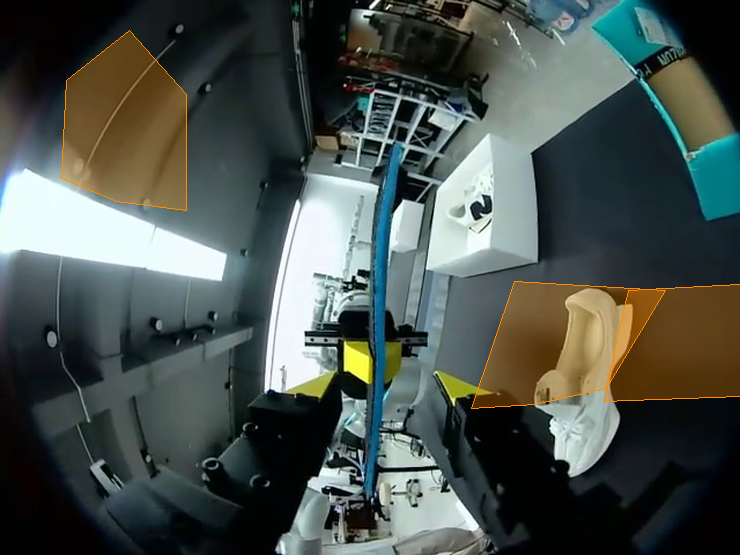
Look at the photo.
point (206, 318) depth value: 3.1 meters
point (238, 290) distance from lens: 4.3 meters
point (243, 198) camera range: 3.7 meters
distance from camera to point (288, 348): 4.6 meters
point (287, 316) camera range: 4.6 meters
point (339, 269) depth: 4.7 meters
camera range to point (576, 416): 0.2 meters
